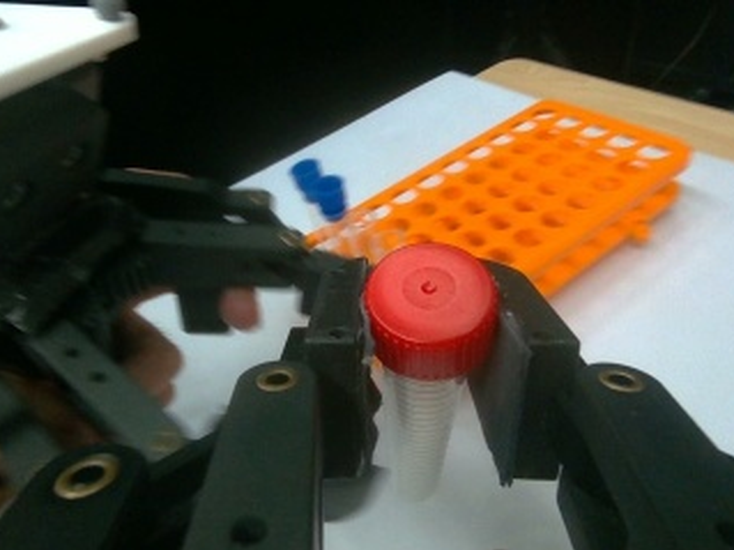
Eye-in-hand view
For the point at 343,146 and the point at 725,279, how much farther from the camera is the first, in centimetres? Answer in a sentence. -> The depth gap between the point at 725,279 and the farther point at 343,146 is 21.1 cm.
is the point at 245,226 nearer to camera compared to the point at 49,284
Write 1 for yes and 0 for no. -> 0
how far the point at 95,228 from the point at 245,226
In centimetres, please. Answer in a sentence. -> The straight-line distance between the point at 95,228 and the point at 245,226 is 4.3 cm.
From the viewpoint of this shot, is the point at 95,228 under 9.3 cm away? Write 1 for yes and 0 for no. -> 0
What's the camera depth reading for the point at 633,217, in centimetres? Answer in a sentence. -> The z-distance from the camera to the point at 633,217 is 31.4 cm.
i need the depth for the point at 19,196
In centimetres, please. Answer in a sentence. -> The camera is separated from the point at 19,196 by 12.8 cm.
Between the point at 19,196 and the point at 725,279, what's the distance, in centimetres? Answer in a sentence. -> The real-world distance between the point at 19,196 and the point at 725,279 is approximately 34.2 cm.
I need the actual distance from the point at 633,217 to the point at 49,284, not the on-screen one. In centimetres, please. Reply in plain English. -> Straight-line distance, the point at 633,217 to the point at 49,284: 31.4 cm.
